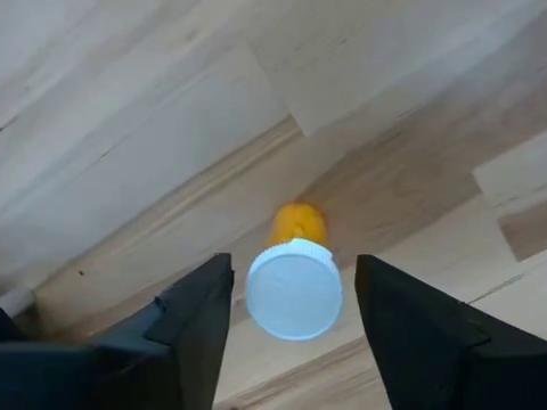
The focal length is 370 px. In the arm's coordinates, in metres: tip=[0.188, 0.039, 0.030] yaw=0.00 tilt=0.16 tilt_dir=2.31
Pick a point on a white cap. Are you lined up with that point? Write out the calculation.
White cap: pixel (292, 289)
Spot straight below the gripper: (300, 272)
Error right in the picture ≈ -0.002 m
Error up in the picture ≈ 0.001 m
Picture right, in the arm's axes = (cos(yaw), sin(yaw)) = (cos(0.00), sin(0.00)) = (1.000, 0.000)
Picture up, in the arm's axes = (-sin(yaw), cos(yaw)) = (0.000, 1.000)
Move = error right × picture right + error up × picture up = -0.002 × (1.000, 0.000) + 0.001 × (0.000, 1.000) = (-0.002, 0.001) m
New position = tip + move = (0.188, 0.039) + (-0.002, 0.001) = (0.186, 0.040) m
Length of the move = √((-0.002)² + 0.001²) = 0.002 m
Lined up (within 0.02 m)? 0.002 < 0.02, so yes
